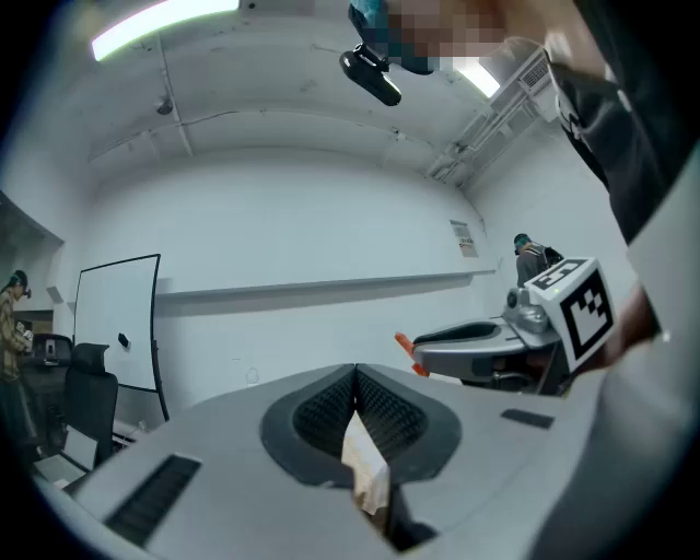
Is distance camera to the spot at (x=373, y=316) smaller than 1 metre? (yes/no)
No.
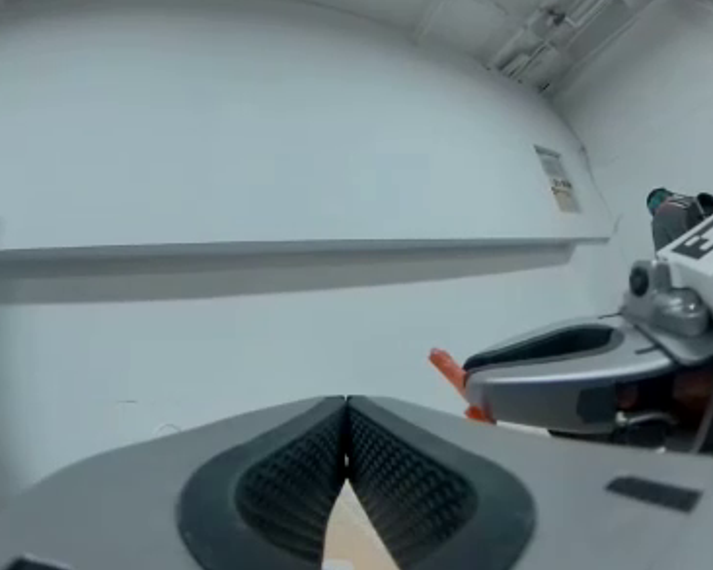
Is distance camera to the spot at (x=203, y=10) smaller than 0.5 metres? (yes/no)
No.
